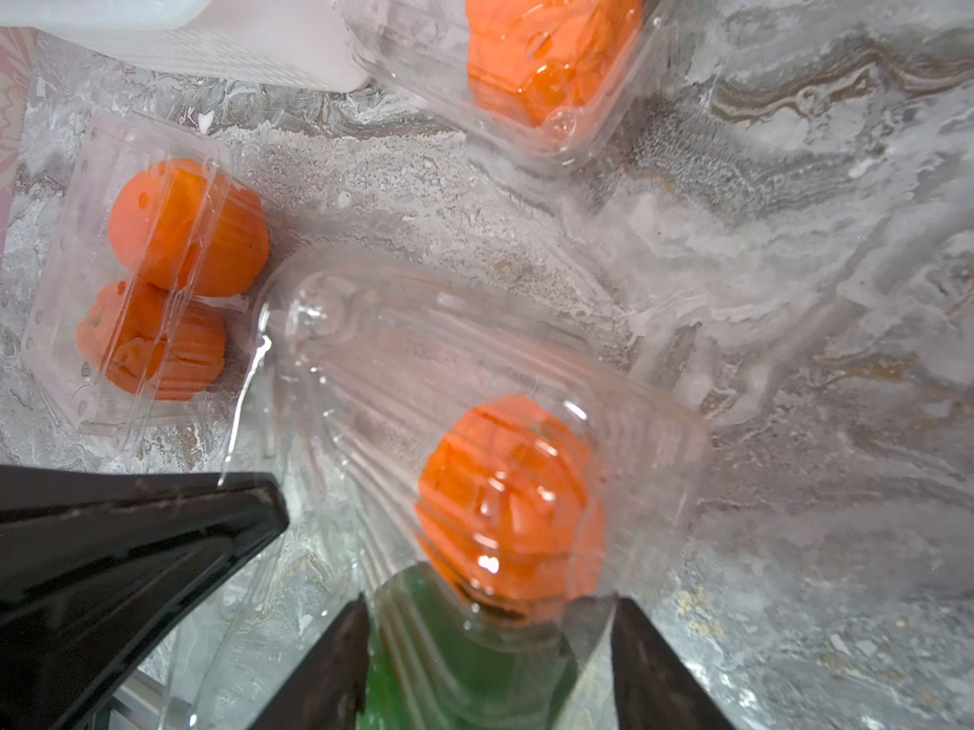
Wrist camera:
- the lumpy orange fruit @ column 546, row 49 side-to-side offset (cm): right 2.0
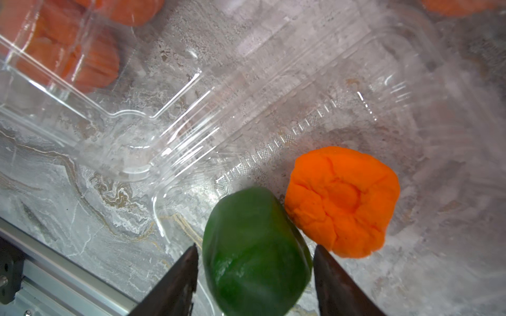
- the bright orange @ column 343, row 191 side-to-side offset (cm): right 4.8
